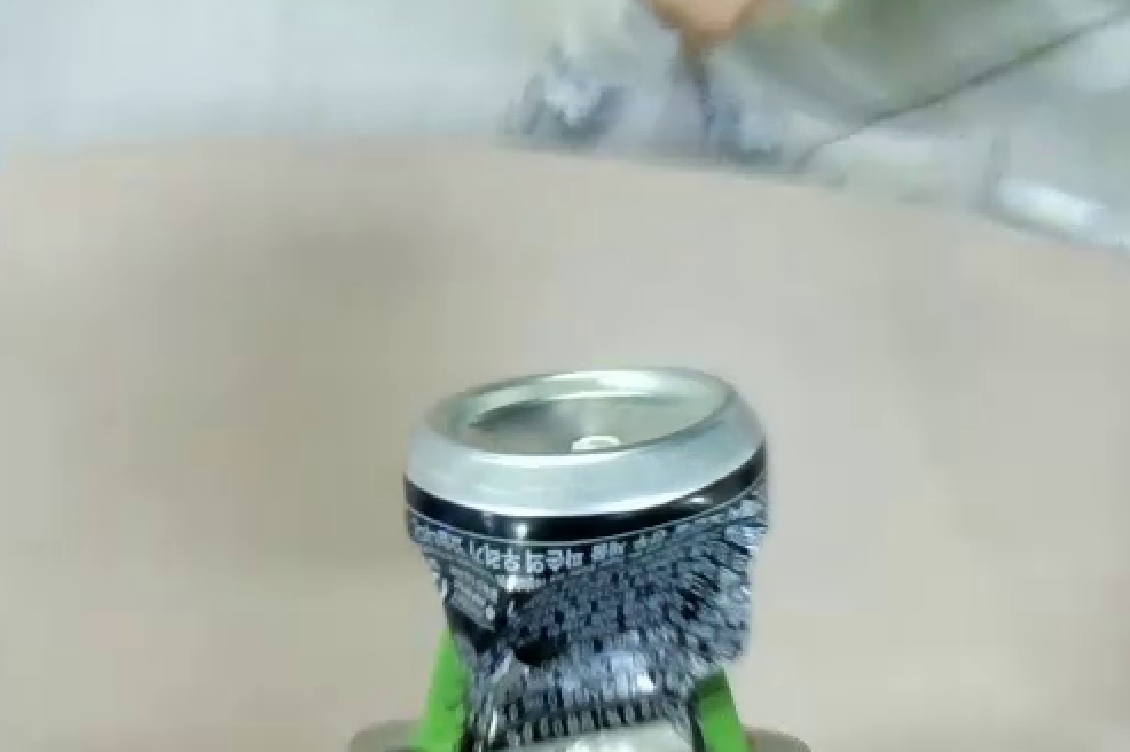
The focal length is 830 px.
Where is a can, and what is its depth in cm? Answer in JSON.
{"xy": [590, 505], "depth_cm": 11.8}
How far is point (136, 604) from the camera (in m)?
0.283
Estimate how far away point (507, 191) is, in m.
0.262
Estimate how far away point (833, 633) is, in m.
0.329
